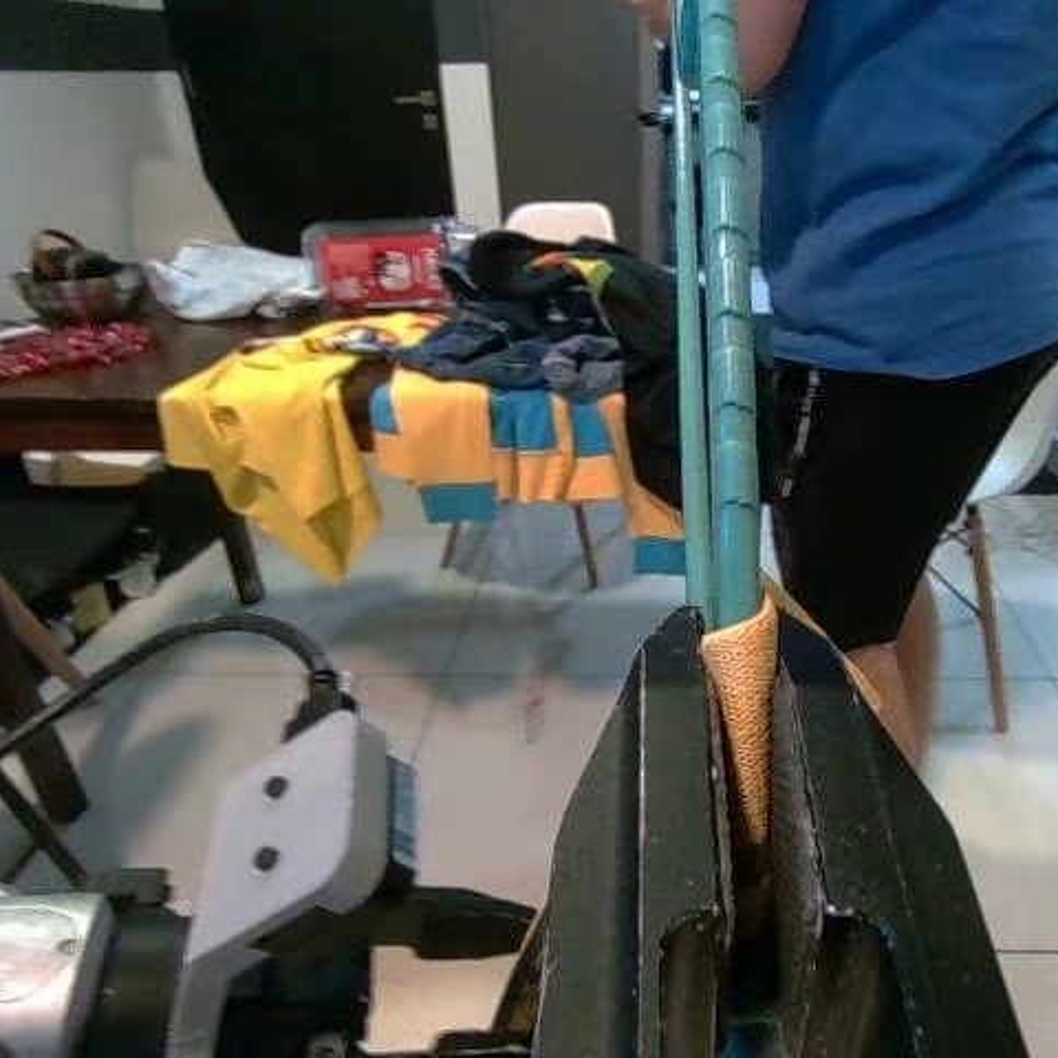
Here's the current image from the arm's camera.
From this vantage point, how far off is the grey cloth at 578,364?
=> Roughly 97.6 cm.
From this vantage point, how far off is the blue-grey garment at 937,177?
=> Roughly 66.5 cm.
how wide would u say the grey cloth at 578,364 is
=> Roughly 8.7 cm.
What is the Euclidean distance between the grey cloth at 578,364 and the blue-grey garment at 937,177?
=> Roughly 43.6 cm.
